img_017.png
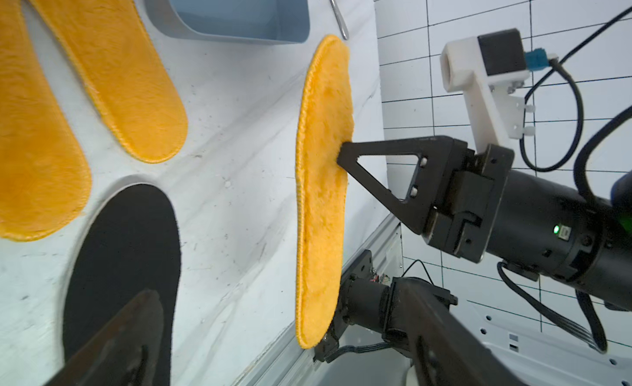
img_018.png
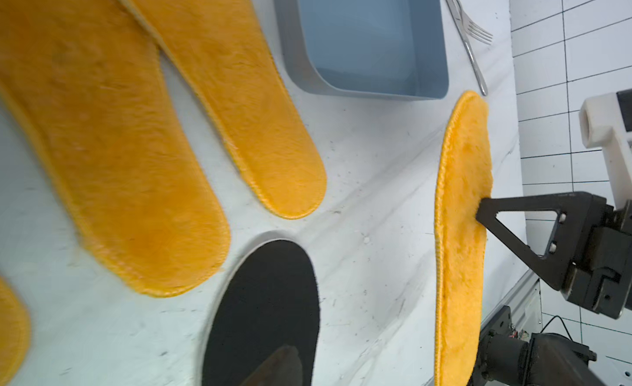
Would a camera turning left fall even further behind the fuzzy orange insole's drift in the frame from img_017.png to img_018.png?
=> yes
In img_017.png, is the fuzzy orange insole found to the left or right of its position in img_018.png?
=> left
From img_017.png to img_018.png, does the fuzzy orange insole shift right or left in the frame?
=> right
